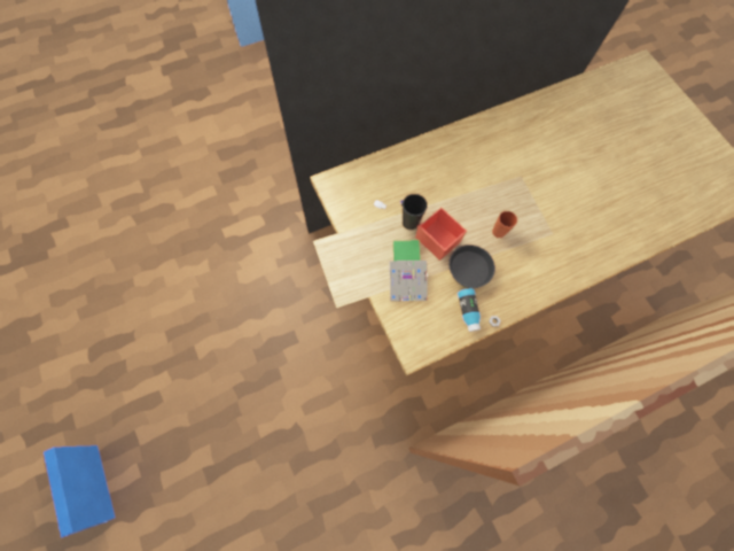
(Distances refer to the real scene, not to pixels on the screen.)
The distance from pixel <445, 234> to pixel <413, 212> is 11.2 centimeters.
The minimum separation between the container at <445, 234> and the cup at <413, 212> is 1.1 centimeters.
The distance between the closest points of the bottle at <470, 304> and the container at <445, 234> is 10.8 centimeters.
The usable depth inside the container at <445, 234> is 6.9 centimeters.
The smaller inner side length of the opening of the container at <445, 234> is 8.2 centimeters.
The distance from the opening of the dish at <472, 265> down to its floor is 2.3 centimeters.
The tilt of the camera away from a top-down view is 20 deg.
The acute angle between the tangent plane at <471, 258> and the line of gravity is 89 deg.
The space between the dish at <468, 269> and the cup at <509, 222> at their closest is 6.3 centimeters.
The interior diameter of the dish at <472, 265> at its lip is 12.0 centimeters.
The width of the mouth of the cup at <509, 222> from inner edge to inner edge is 4.9 centimeters.
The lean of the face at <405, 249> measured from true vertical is 90 deg.
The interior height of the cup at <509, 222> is 7.7 centimeters.
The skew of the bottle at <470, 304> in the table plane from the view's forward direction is 13 deg.
